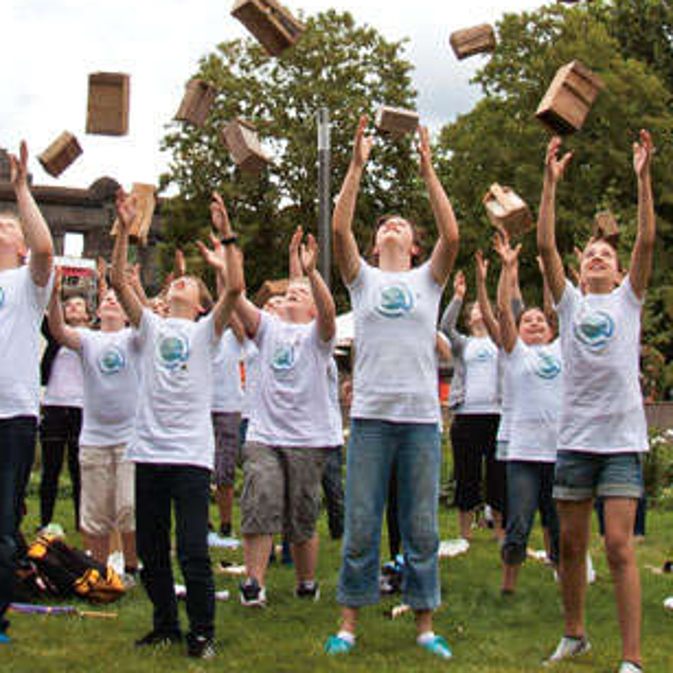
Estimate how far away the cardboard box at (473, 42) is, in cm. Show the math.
Endpoints: (450, 47), (496, 35)
Real size ≈ 39.5 cm
Apparent size = √((496 - 450)² + (47 - 35)²) = 48 px
Focal length ≈ 1190 px
Depth = focal length · real size / apparent size = 1190 · 39.5 / 48 = 979.3 cm
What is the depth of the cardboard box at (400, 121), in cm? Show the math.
Endpoints: (375, 121), (419, 121)
Real size ≈ 34.1 cm
Apparent size = 419 - 375 = 44 px
Depth = focal length · real size / apparent size = 1190 · 34.1 / 44 = 922.2 cm
